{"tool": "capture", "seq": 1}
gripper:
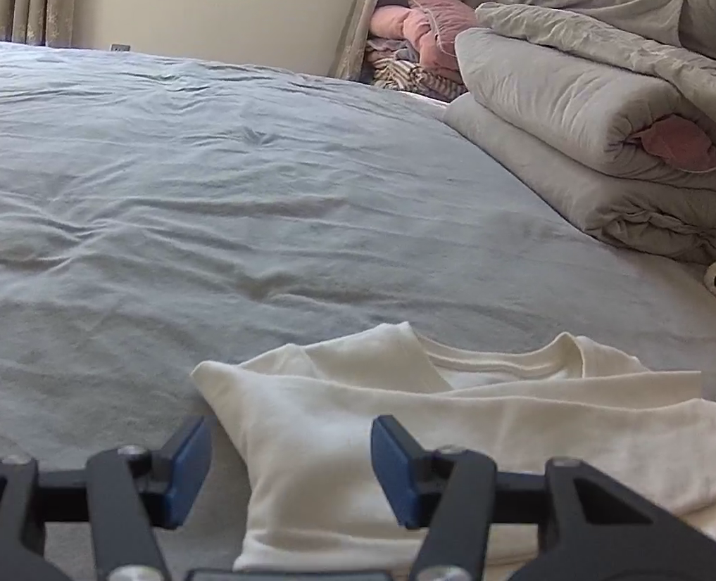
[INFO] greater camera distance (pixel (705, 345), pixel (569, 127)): Pixel (569, 127)
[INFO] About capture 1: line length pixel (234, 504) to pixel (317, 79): 1244 mm
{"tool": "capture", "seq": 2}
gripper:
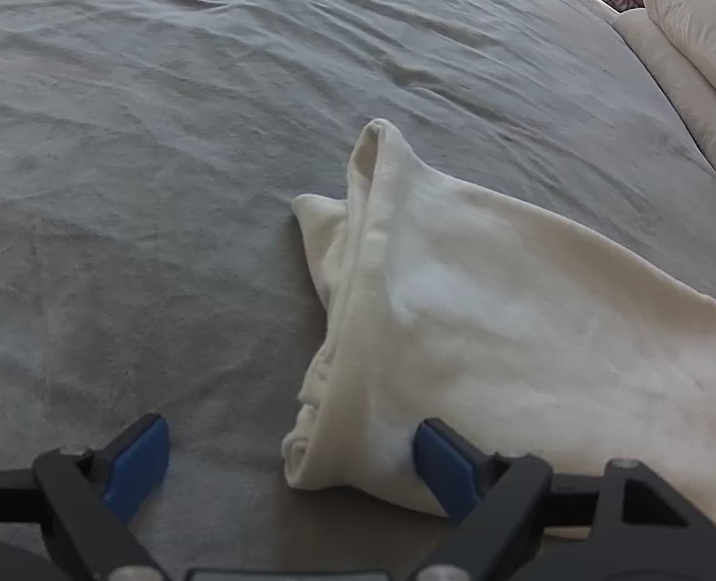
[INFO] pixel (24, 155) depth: 187 mm
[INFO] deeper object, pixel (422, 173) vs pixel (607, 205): Pixel (607, 205)
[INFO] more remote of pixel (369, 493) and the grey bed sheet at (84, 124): The grey bed sheet at (84, 124)
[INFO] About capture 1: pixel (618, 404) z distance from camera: 328 mm
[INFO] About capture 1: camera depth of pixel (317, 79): 1273 mm
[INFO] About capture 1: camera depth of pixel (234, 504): 203 mm
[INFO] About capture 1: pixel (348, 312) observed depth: 360 mm
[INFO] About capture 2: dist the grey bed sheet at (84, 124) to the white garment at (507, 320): 205 mm
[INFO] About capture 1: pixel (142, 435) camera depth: 220 mm
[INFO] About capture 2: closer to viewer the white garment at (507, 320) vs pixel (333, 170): The white garment at (507, 320)
